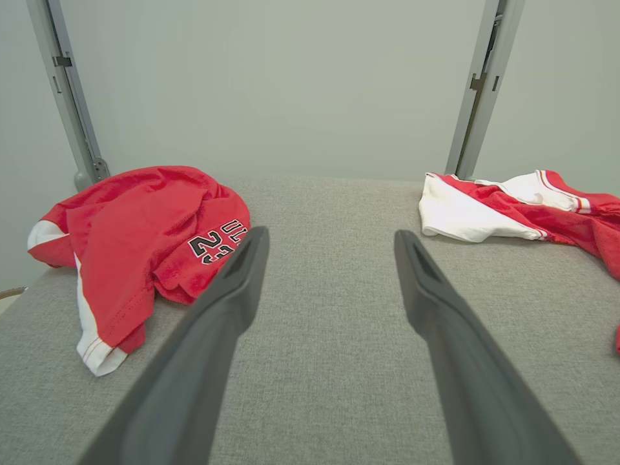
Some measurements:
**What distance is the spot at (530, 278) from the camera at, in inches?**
11.4 inches

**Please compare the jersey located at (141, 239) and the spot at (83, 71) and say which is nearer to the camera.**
the jersey located at (141, 239)

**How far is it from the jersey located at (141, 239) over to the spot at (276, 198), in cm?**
18.3 centimeters

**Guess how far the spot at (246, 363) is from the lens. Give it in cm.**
22.3 centimeters

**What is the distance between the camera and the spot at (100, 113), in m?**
0.805 meters

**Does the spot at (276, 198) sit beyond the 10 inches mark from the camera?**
yep

